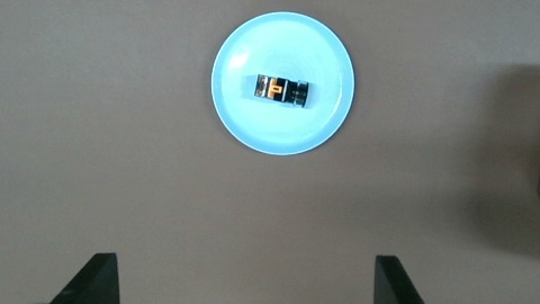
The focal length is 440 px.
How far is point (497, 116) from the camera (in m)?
0.581
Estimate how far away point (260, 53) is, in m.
0.580
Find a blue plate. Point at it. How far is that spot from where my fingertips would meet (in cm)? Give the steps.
Where the fingertips would meet: at (246, 279), depth ≈ 16.4 cm
Blue plate: at (290, 46), depth ≈ 57.8 cm
Forward = object depth - fingertip depth = 57.8 - 16.4 = 41.4 cm
Right of the fingertips ≈ 3.3 cm
Down from the fingertips ≈ -15.1 cm
Total distance = √(forward² + right² + down²) = √(41.4² + 3.3² + (-15.1)²) = 44.2 cm
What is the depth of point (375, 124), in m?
0.586
